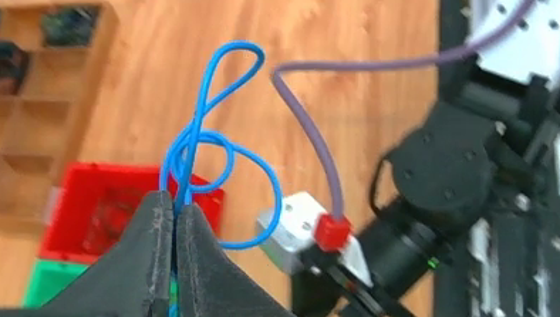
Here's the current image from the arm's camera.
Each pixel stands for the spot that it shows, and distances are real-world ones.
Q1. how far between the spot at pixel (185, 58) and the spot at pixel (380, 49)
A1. 258mm

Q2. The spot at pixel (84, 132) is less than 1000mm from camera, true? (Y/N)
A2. Y

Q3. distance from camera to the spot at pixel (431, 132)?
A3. 420mm

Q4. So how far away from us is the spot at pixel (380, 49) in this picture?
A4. 805mm

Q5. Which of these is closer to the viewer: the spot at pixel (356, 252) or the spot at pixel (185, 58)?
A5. the spot at pixel (356, 252)

